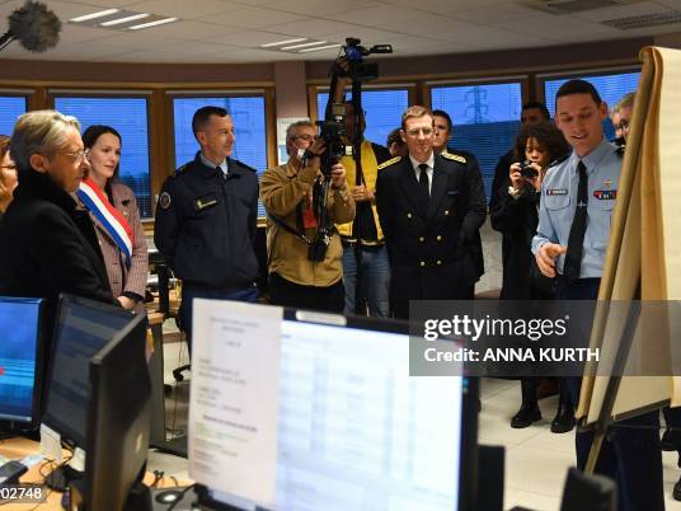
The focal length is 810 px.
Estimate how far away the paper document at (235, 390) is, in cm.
134.1
